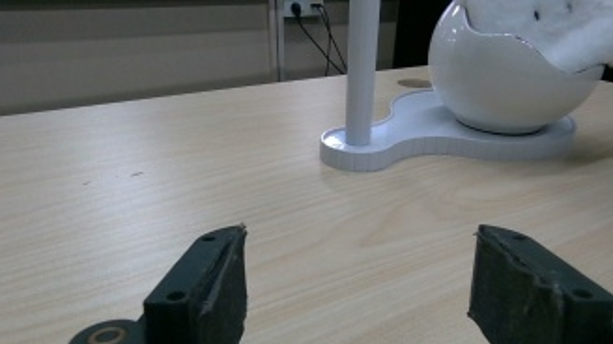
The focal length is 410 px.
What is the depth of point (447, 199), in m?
0.27
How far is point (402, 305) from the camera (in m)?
0.18
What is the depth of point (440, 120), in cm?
35.7
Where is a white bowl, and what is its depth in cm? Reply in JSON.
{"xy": [505, 92], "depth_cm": 29.5}
